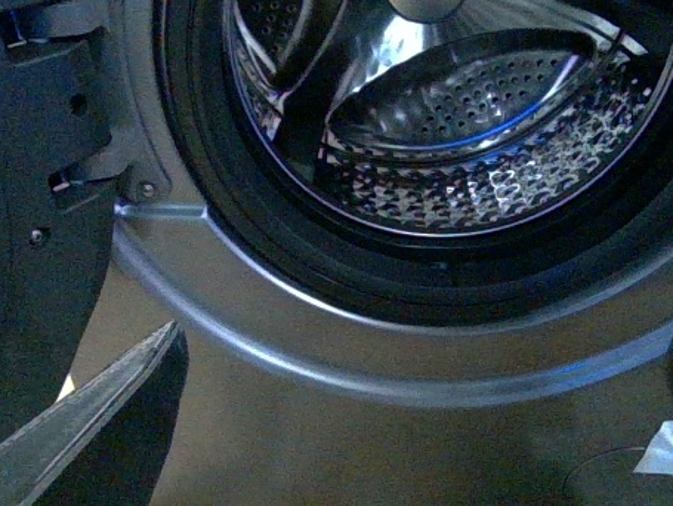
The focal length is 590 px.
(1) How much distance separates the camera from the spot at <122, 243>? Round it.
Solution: 43 cm.
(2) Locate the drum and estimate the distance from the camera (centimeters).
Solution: <471, 125>, 76 cm
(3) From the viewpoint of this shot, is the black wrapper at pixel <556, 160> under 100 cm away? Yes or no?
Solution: Not in view.
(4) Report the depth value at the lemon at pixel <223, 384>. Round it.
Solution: No lemon visible.
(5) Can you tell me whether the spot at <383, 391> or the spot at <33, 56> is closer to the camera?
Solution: The spot at <33, 56>.
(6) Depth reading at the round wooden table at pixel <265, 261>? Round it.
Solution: Not visible.
